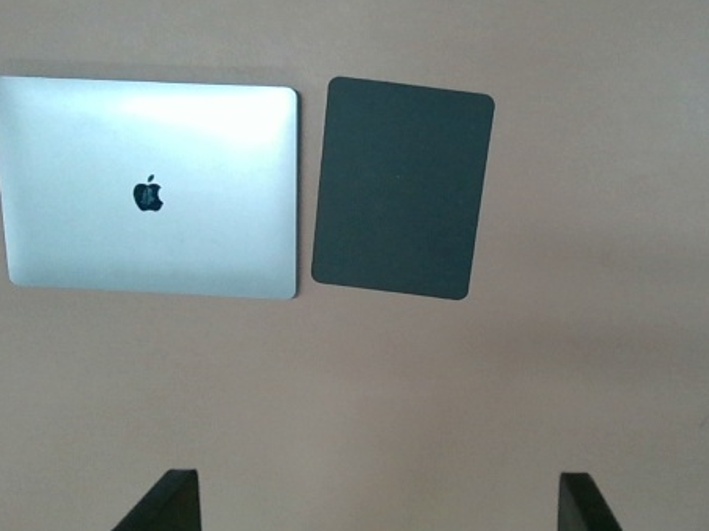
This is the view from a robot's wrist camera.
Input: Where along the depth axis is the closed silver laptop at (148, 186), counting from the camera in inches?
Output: approximately 25 in
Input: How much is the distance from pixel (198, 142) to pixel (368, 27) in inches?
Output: approximately 8 in
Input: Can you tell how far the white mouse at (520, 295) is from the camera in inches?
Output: I can't answer that: there isn't a white mouse in the photo.
